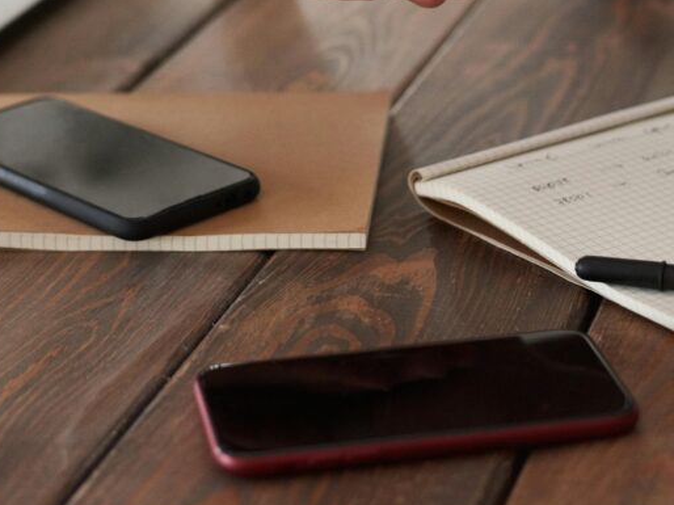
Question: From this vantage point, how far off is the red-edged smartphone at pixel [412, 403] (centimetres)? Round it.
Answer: 82 cm.

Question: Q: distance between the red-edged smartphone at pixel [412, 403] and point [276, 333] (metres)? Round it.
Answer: 0.08 m.

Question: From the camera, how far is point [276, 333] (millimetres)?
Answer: 882 mm.

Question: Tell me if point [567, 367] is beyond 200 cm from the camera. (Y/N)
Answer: N.

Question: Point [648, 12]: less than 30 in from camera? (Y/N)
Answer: N.

